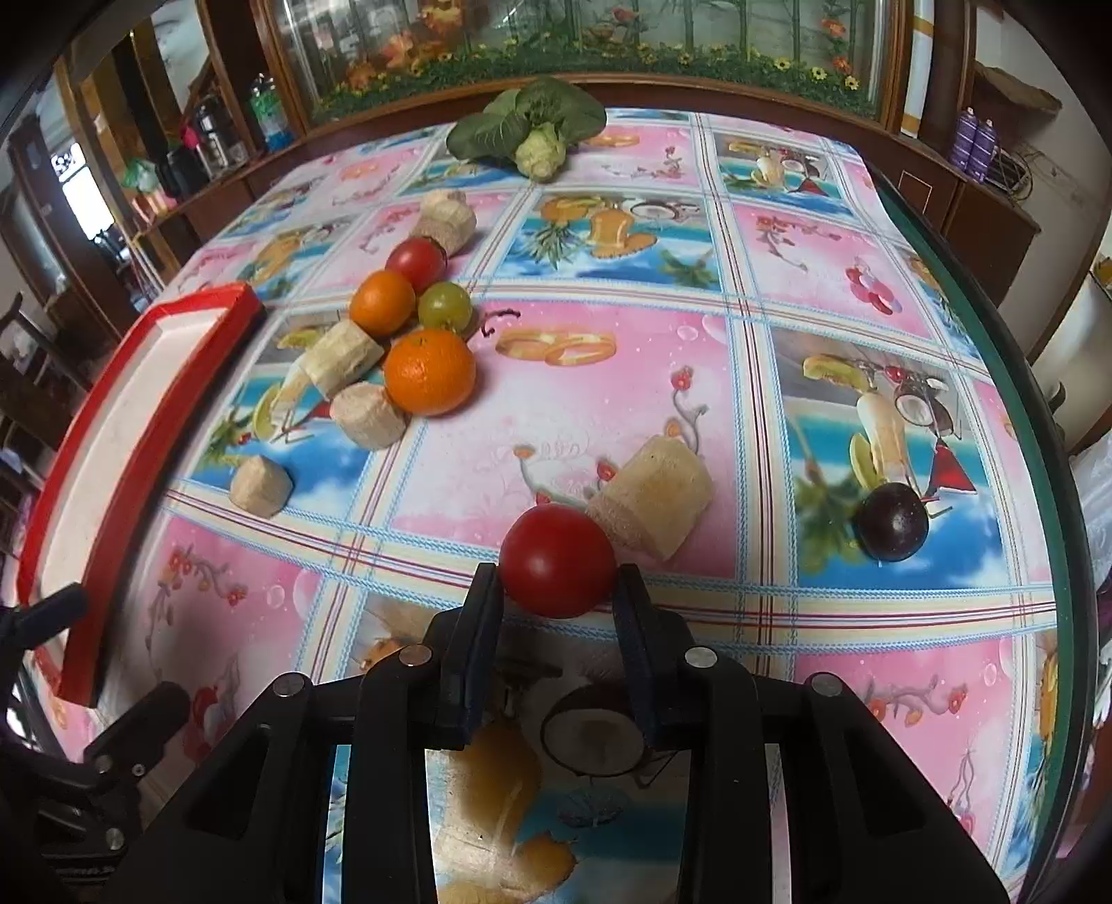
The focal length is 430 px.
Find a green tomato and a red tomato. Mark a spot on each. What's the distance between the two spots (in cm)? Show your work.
Green tomato: at (445, 302), depth ≈ 17.6 cm
Red tomato: at (557, 566), depth ≈ 10.2 cm
Gap in the image plane ≈ 10.8 cm
Depth gap = 17.6 − 10.2 = 7.4 cm
Straight-line distance = √(gap in the image plane² + depth gap²) = √(10.8² + 7.4²) = 13.1 cm
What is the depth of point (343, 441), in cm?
16.9
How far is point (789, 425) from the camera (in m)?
0.150
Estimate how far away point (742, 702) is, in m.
0.061
